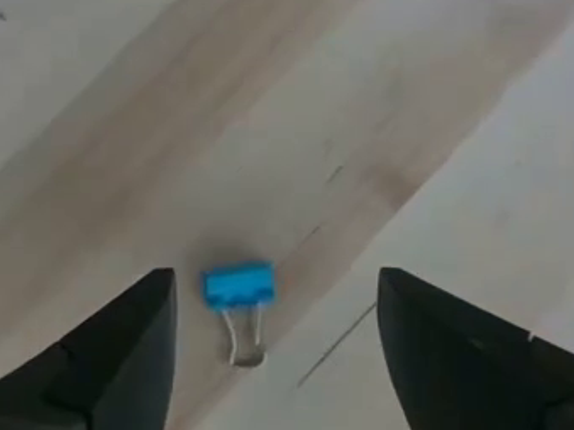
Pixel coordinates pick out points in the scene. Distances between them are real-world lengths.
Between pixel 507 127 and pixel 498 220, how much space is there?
0.03 metres

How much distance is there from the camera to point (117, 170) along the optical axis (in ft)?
0.42

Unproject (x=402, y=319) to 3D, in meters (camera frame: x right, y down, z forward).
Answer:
(0.020, 0.018, 0.099)

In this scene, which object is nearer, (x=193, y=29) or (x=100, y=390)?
(x=100, y=390)

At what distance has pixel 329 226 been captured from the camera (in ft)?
0.46

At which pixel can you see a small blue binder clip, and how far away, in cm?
[239, 288], 12.9 cm

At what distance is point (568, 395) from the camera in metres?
0.07

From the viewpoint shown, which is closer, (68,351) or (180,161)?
(68,351)

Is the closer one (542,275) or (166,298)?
(166,298)

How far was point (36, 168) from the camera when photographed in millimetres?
123

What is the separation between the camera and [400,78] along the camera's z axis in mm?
149

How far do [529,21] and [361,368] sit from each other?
0.350 ft

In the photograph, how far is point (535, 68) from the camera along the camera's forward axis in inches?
6.31

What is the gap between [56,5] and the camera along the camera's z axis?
0.13 metres

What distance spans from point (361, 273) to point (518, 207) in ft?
0.16

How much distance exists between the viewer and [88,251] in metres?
0.13

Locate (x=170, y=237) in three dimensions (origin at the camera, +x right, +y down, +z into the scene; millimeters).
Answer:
(-28, 5, 131)
